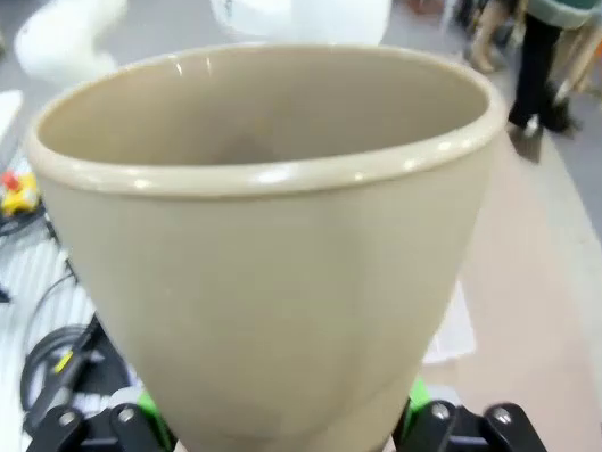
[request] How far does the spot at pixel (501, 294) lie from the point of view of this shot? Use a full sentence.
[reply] The camera is separated from the spot at pixel (501, 294) by 0.517 m.
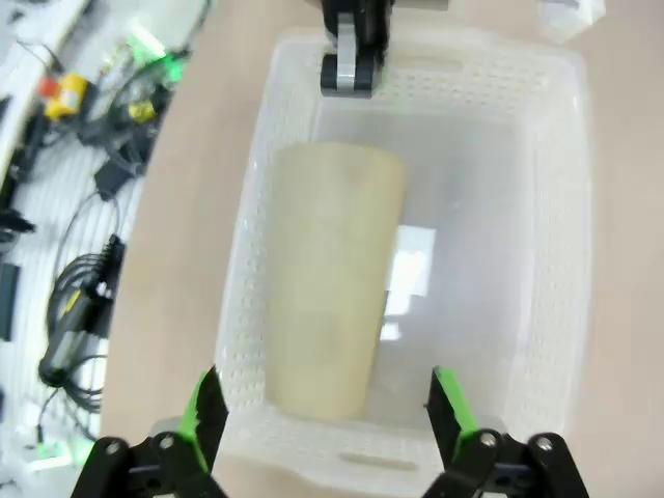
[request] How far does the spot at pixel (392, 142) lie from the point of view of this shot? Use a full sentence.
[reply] The camera is separated from the spot at pixel (392, 142) by 0.291 m.
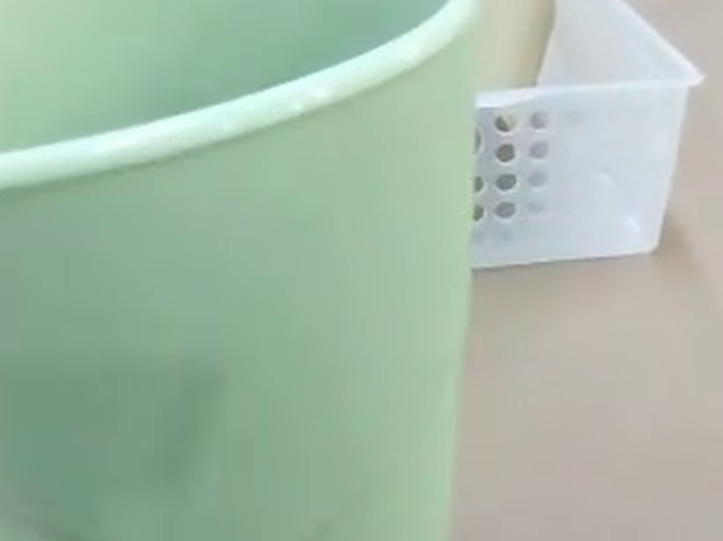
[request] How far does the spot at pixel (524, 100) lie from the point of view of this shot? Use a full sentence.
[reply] The camera is separated from the spot at pixel (524, 100) by 0.289 m.
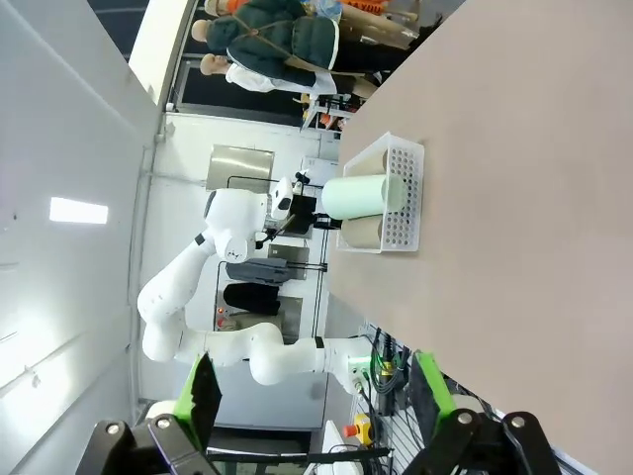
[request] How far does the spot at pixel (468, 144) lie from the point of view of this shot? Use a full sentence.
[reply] The camera is separated from the spot at pixel (468, 144) by 0.473 m.
